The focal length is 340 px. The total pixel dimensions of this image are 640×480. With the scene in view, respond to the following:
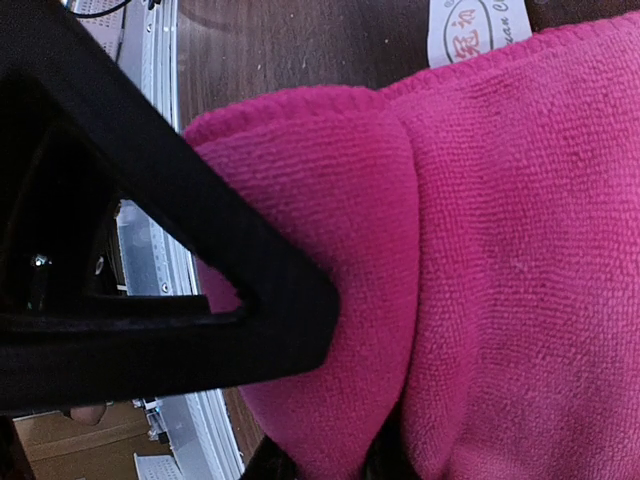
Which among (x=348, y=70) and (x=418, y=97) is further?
(x=348, y=70)

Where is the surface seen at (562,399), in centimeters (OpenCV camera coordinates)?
(5.0, 3.4, 5.4)

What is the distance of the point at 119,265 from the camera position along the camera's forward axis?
0.79 meters

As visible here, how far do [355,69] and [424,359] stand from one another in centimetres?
8.1

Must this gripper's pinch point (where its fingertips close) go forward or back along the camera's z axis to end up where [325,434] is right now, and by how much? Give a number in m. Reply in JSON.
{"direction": "back", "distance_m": 0.029}

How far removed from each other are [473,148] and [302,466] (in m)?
0.08

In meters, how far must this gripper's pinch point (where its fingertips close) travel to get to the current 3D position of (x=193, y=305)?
0.05

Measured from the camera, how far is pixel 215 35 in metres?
0.17

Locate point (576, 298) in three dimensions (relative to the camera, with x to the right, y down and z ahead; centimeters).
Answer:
(4.8, 1.2, 5.2)

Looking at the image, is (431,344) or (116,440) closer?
(431,344)

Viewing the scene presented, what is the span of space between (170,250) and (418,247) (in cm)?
26.0

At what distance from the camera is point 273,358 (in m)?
0.05

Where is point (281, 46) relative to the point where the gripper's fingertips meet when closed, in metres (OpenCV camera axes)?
(-0.019, -0.130, 0.027)

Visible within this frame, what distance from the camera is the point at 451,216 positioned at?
0.07 metres

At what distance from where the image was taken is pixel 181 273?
258 millimetres

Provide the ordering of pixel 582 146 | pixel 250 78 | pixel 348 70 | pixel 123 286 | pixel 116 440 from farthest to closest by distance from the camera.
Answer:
pixel 116 440
pixel 123 286
pixel 250 78
pixel 348 70
pixel 582 146

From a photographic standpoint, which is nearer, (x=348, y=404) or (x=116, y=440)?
(x=348, y=404)

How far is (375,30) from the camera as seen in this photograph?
0.09 meters

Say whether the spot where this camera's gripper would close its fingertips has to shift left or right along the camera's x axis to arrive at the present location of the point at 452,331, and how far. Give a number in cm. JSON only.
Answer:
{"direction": "right", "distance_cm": 2.5}

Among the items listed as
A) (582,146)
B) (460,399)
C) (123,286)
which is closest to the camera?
(582,146)

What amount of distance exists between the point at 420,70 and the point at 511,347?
6.9cm

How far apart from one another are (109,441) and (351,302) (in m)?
2.74

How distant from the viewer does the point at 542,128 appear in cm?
5.2

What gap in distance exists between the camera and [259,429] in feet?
0.62

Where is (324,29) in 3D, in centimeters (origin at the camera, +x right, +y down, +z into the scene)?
(0.0, -7.1, 10.0)

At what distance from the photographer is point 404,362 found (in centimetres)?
6.7

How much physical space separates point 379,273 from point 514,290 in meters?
0.03
